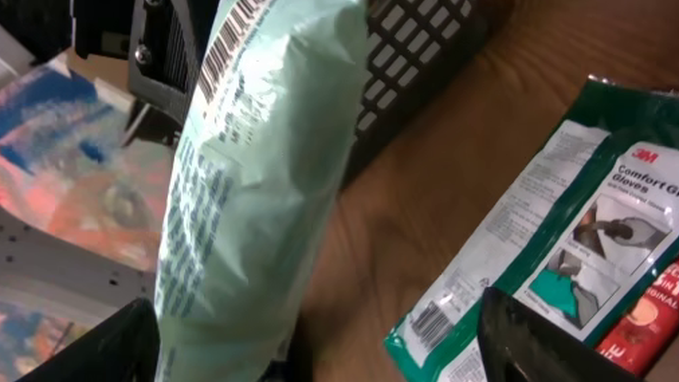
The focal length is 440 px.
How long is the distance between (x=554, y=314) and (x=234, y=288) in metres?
0.276

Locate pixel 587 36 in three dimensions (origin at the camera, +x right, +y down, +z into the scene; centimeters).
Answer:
(23.1, -14.5, 41.5)

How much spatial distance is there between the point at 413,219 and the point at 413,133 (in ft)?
0.399

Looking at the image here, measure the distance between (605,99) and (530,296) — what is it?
176mm

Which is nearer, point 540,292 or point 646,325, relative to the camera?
point 646,325

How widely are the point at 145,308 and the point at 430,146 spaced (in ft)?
1.493

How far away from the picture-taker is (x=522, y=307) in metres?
0.083

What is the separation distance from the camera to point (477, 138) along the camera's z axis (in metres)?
0.460

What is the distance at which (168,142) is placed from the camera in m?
0.483

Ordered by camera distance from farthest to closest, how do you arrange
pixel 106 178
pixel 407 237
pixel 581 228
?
pixel 106 178 > pixel 407 237 > pixel 581 228

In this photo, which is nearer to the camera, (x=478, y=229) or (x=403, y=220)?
(x=478, y=229)

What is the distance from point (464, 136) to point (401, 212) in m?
0.107

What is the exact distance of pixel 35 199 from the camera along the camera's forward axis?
0.947 meters

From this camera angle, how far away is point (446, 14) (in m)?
0.476

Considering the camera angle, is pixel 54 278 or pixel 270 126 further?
pixel 54 278

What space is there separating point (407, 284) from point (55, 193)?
2.900ft

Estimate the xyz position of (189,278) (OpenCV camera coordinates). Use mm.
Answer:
(-34, 20, 98)

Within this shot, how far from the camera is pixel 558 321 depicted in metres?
0.304

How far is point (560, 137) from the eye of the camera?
1.250ft

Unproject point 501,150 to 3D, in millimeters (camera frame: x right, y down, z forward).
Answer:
(156, -39, 431)

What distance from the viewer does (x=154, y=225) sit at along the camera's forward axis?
1.062 metres

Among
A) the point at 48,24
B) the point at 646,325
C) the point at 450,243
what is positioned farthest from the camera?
the point at 450,243

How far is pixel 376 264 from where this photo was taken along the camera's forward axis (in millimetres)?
488
